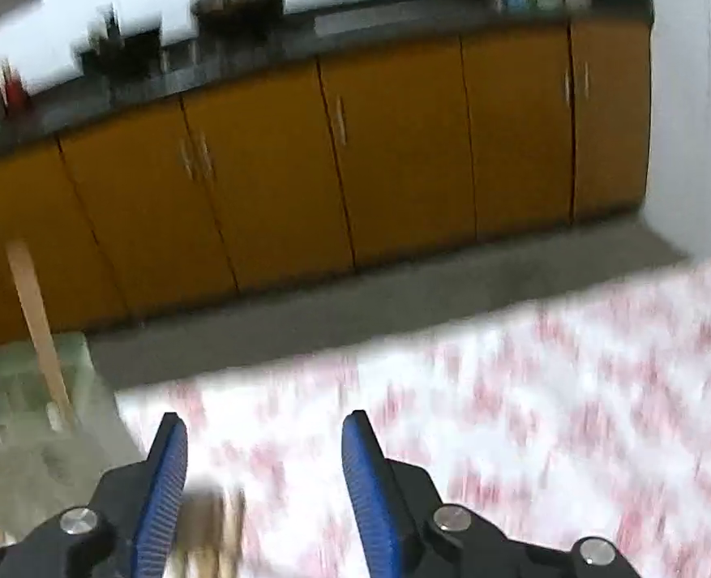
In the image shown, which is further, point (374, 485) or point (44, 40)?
point (44, 40)

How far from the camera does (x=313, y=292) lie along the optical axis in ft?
5.401

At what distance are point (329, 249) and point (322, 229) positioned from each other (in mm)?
77

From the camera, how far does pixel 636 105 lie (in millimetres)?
1472

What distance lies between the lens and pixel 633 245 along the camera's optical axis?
1.617 metres

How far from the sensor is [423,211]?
1.552 meters

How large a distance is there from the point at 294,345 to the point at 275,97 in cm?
70.3

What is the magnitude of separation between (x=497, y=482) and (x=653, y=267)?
1.518 meters

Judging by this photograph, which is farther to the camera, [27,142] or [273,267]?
[273,267]

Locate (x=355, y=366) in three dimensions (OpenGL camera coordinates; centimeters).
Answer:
(0.1, -6.7, -42.7)

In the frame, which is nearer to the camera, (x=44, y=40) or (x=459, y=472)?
(x=459, y=472)

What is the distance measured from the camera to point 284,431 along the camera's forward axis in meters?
0.376

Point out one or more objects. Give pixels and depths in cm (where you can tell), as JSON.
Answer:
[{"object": "holder", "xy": [8, 434], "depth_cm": 20.2}, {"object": "chopstick", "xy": [40, 326]}]

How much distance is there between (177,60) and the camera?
1321 millimetres

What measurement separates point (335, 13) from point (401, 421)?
172.5cm

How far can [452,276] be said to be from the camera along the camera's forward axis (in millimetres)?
1612

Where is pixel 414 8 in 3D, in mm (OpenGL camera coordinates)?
(269, 1069, -1697)

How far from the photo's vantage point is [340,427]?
0.374m
